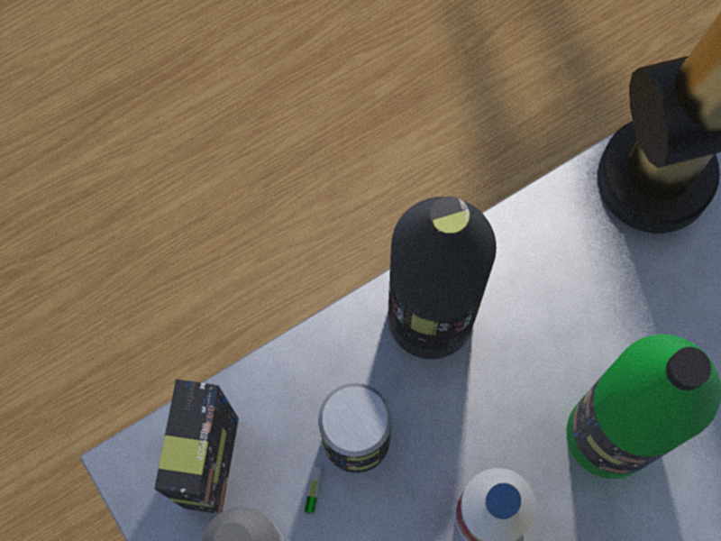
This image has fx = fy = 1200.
1. Estimate how far the box located at (197, 447) lies from the battery located at (314, 490) in the physical scene. Give it in inches. Round it.
7 inches.
2. If I'm looking through this camera, how far away is the battery located at (314, 490), in inches? Round it.
46 inches.
3. Taking depth into account, what's the distance between the spot at (214, 523) and the bottle located at (496, 507), in inches? Round it.
9 inches.
4. How far off is the bottle located at (496, 507) from whoever took this picture, in inches? Round it.
40 inches.
5. Could you work out the distance between the spot at (518, 433) and the spot at (535, 478), in inches? Round it.
2 inches.
6. Estimate depth: the spot at (210, 474). Give it in inches. Round it.
42 inches.
7. Give the depth of the spot at (535, 478) relative to the camera. Give it in inches. Round it.
46 inches.
